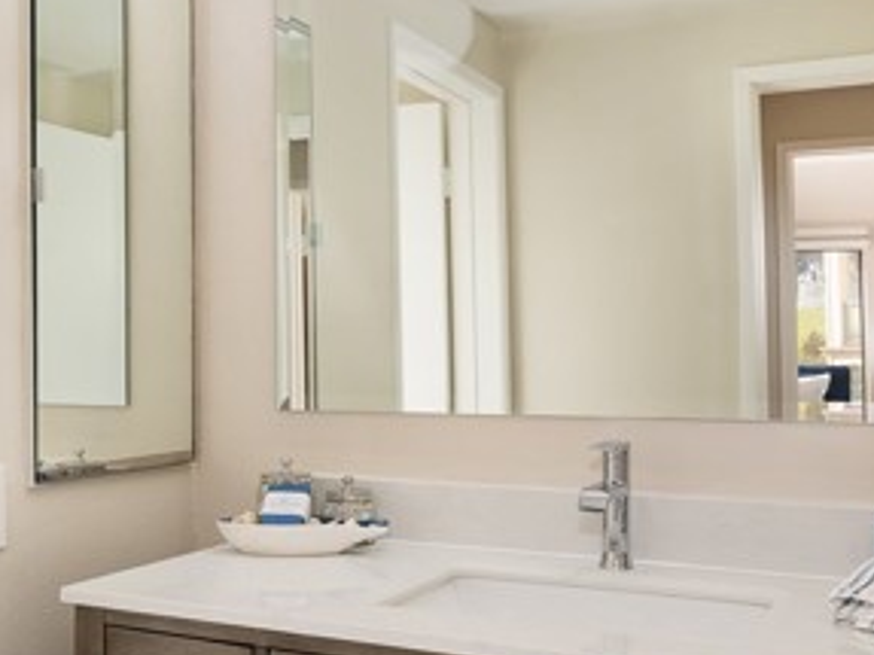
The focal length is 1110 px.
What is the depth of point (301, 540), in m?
1.81
